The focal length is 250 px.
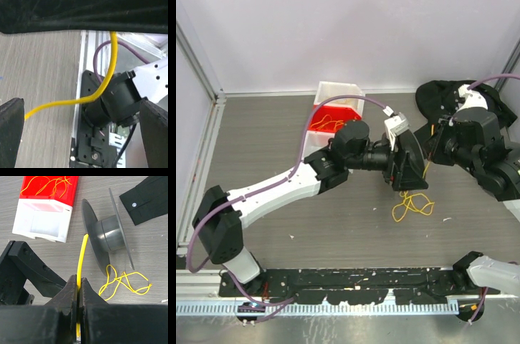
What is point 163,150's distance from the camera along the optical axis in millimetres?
106

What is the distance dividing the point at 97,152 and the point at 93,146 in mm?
15

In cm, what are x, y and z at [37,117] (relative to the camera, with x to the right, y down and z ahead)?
(-8.4, 6.0, 44.8)

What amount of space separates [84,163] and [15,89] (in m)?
0.19

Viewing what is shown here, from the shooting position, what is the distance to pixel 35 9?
0.08 m

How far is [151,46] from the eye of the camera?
75.2 cm

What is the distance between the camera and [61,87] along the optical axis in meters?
0.50

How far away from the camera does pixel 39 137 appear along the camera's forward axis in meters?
0.43

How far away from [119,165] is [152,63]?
232mm

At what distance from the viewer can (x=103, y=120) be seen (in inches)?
18.24

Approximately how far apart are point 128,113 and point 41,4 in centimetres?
32.8

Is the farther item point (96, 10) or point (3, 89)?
point (3, 89)

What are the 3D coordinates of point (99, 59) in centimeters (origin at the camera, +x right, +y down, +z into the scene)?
(3.7, -5.9, 59.8)

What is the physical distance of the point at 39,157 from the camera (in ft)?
1.38

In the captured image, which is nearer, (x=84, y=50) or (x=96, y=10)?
(x=96, y=10)

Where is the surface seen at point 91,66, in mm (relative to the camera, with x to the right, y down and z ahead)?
(17, -41, 575)

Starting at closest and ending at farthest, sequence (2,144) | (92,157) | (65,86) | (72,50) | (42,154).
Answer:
1. (2,144)
2. (42,154)
3. (92,157)
4. (65,86)
5. (72,50)

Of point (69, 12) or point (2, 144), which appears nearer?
point (69, 12)

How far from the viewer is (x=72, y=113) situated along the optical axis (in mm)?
493

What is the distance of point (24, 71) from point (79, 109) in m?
0.13

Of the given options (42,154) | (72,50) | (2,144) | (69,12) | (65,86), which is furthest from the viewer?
(72,50)

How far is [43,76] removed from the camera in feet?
1.61

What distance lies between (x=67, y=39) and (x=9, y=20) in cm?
49.5
